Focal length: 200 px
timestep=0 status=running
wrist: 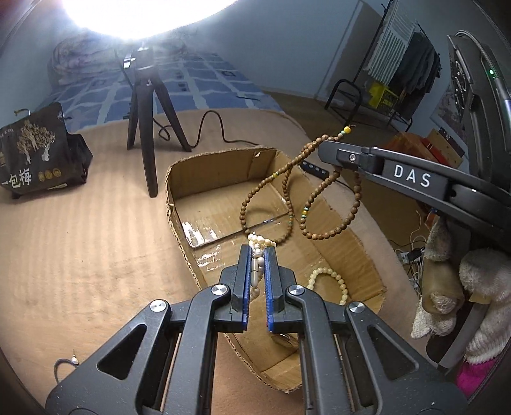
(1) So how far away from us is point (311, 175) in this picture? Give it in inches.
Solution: 14.9 inches
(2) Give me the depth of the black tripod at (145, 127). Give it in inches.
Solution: 8.5 inches
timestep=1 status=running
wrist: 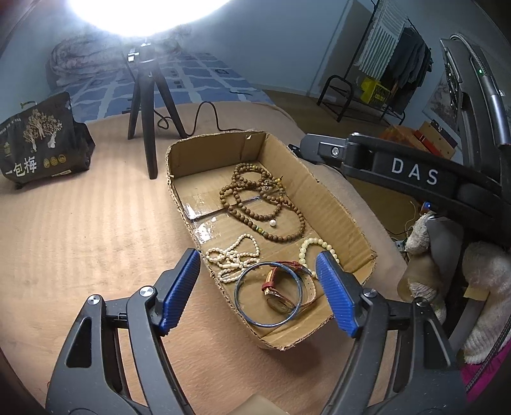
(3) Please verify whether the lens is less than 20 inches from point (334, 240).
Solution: yes
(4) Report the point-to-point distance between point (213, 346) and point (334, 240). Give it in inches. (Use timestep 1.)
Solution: 7.9 inches
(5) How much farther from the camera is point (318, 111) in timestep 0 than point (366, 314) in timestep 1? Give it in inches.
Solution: 60.9 inches
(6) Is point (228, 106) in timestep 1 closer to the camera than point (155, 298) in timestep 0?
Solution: no
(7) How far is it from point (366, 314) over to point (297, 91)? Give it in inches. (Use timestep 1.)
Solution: 85.8 inches
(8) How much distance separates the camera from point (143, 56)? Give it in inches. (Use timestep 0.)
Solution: 6.3 inches
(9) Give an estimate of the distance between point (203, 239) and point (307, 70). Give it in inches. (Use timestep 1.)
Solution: 81.3 inches
